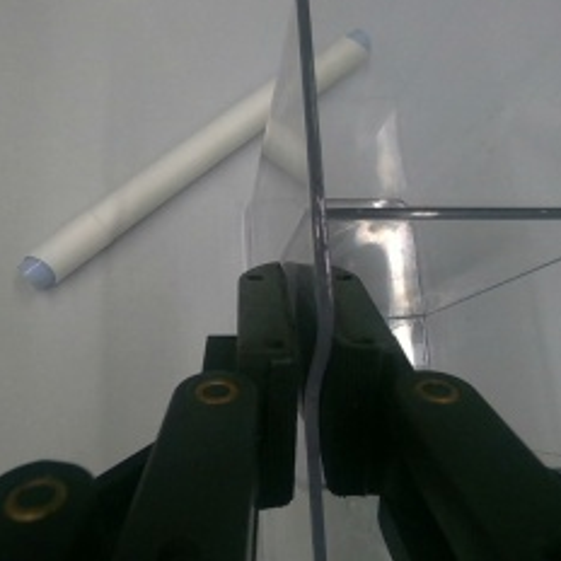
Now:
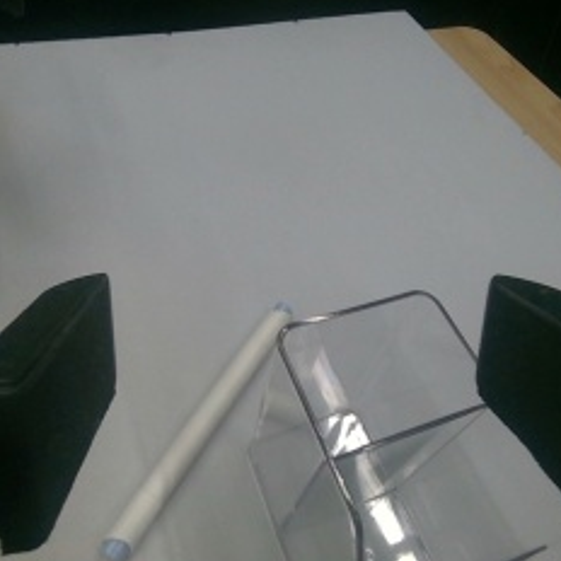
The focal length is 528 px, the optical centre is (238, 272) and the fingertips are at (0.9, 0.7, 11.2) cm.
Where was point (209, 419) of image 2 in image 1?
[204, 152]
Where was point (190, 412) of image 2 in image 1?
[185, 141]
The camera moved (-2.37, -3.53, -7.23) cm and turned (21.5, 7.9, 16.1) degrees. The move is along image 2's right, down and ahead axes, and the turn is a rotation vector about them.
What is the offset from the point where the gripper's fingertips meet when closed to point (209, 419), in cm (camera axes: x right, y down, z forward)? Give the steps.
Match in image 1: (204, 152)
Lens distortion: small
Without the rotation = (204, 152) rotated by (-21.5, -7.9, -16.1) degrees = (126, 375)
Disparity in x = 126 - 209 = -83 px
Pixels from centre = 126 - 238 = -112 px
Depth = (focal length * move right - pixels from centre * move ahead) / disparity = (528 * (-2.37) - (-112) * (-7.23)) / (-83) = (-1251.36 - 809.76) / (-83) = -2061.12 / (-83) = 24.8 cm
Right of the camera = (x - centre x) * depth / focal length = (209 - 238) * 24.8 / 528 = -1.4 cm
Down from the camera = (y - centre y) * depth / focal length = (419 - 272) * 24.8 / 528 = 6.9 cm
From the fingertips = (right, down, depth) - fingertips = (-1.4, 6.9, 24.8) - (0.9, 0.7, 11.2) = (-2.3, 6.2, 13.6) cm
Between the fingers? no
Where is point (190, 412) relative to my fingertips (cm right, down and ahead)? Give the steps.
Match in image 1: (185, 141)
Lens distortion: small
Without the rotation = (185, 141) rotated by (-21.5, -7.9, -16.1) degrees = (105, 370)
Disparity in x = 105 - 190 = -85 px
Pixels from centre = 105 - 238 = -133 px
Depth = (focal length * move right - pixels from centre * move ahead) / disparity = (528 * (-2.37) - (-133) * (-7.23)) / (-85) = (-1251.36 - 961.59) / (-85) = -2212.95 / (-85) = 26.0 cm
Right of the camera = (x - centre x) * depth / focal length = (190 - 238) * 26.0 / 528 = -2.4 cm
Down from the camera = (y - centre y) * depth / focal length = (412 - 272) * 26.0 / 528 = 6.9 cm
From the fingertips = (right, down, depth) - fingertips = (-2.4, 6.9, 26.0) - (0.9, 0.7, 11.2) = (-3.3, 6.2, 14.8) cm
Between the fingers? no
